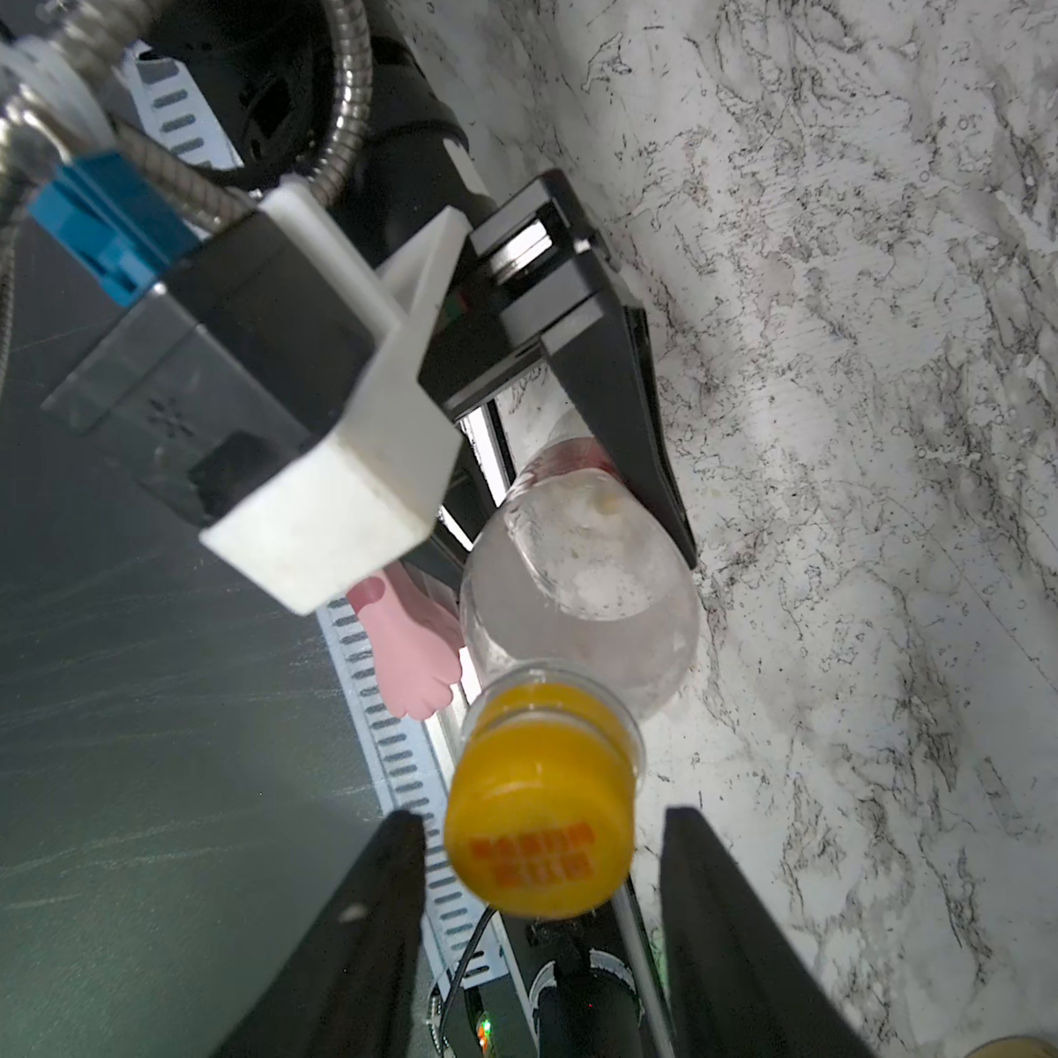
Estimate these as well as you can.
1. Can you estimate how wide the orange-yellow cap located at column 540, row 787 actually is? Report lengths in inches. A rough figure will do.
1 inch
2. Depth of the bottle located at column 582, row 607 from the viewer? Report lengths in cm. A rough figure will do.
14 centimetres
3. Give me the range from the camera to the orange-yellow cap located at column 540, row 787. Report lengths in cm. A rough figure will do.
8 centimetres
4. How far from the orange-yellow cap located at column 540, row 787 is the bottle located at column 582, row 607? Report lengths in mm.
66 millimetres
